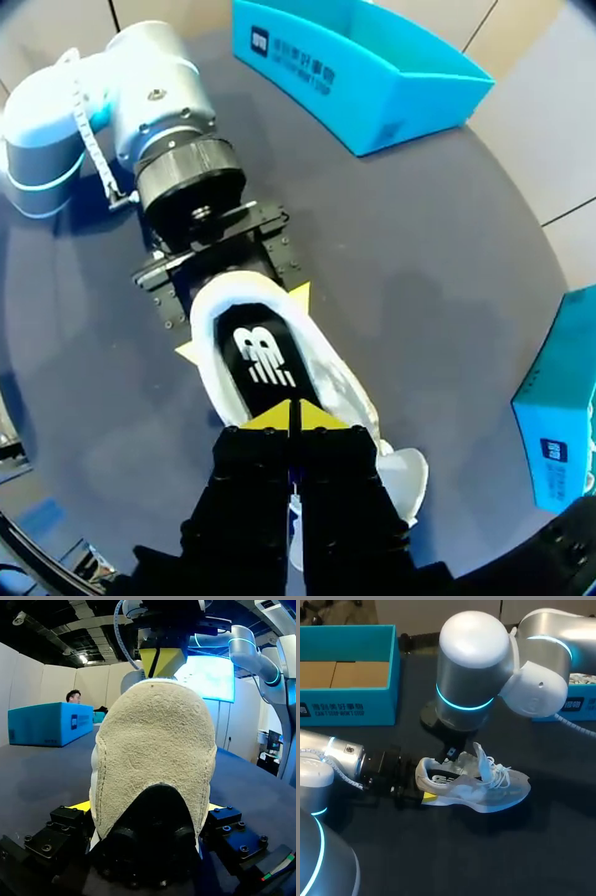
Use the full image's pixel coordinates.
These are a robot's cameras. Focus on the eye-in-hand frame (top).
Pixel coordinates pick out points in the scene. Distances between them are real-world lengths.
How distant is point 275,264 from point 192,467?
21.8 cm

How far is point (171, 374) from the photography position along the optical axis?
228 millimetres

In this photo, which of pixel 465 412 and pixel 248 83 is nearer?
pixel 465 412

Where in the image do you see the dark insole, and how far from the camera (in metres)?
(261, 361), 0.199 metres

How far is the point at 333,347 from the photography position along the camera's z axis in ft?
0.827

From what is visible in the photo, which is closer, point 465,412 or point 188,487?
point 188,487

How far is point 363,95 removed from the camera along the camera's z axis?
220 mm

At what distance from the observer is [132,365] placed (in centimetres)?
22.3

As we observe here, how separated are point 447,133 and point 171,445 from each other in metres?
0.620

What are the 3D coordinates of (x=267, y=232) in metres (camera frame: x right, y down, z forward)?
(-0.024, -0.052, 0.202)

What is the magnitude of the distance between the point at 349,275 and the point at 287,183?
12.8 centimetres

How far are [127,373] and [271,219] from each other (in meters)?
0.210

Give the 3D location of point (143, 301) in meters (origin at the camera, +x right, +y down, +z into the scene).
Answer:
(-0.160, 0.002, 0.238)

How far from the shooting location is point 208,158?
0.122 metres

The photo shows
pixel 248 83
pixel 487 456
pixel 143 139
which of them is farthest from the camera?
pixel 248 83

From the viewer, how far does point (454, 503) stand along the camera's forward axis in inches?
8.97

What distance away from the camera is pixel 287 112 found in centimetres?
30.8

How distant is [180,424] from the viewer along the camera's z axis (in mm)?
219
